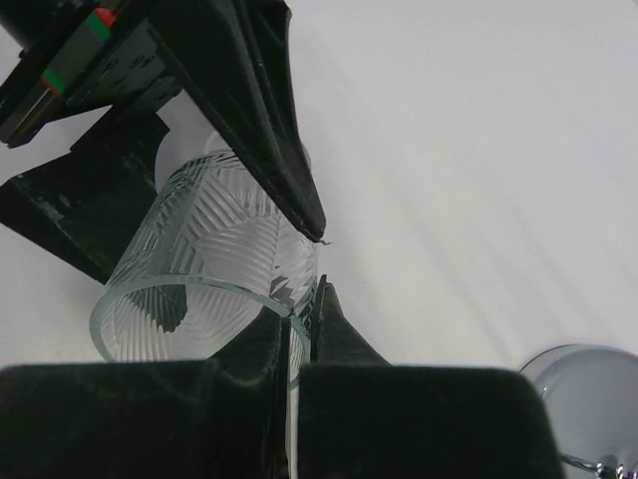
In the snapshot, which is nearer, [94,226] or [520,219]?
[94,226]

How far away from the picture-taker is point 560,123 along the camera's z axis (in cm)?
31.9

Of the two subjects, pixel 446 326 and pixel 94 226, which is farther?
pixel 446 326

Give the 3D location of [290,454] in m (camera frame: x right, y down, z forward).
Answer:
(-0.007, 0.045, 0.082)

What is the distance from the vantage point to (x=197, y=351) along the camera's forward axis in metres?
0.150

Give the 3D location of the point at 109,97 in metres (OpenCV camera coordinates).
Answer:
(-0.083, -0.056, 0.150)

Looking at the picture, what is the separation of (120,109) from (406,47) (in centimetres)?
23.8

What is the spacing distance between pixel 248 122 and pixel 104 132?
0.100 meters

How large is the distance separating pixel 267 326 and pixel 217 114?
61 millimetres

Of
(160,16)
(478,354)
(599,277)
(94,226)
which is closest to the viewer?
(160,16)

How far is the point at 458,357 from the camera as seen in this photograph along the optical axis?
9.35 inches

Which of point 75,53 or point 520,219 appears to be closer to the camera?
point 75,53

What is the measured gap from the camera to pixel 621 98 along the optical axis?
1.126 ft

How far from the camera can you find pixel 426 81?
30.9 cm

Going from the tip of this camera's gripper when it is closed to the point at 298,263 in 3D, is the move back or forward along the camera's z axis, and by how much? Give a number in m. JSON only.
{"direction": "back", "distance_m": 0.022}

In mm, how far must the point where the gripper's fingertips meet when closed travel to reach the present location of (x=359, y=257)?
104

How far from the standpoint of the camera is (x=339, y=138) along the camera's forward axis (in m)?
0.276

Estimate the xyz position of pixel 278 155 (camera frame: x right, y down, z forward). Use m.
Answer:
(-0.013, -0.026, 0.120)

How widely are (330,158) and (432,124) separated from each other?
8.8 centimetres

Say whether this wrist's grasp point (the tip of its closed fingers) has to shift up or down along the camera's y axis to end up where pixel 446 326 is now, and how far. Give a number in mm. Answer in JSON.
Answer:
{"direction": "down", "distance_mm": 33}

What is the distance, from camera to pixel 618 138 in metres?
0.326

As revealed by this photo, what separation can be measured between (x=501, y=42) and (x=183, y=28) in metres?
0.328

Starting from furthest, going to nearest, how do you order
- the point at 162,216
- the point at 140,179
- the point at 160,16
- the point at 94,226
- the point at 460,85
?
the point at 460,85, the point at 140,179, the point at 94,226, the point at 162,216, the point at 160,16

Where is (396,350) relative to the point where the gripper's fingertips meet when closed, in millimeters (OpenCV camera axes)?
(50, 45, 83)

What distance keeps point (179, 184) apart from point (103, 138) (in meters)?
0.063

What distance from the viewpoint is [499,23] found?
0.348 metres

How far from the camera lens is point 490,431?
3.0 cm
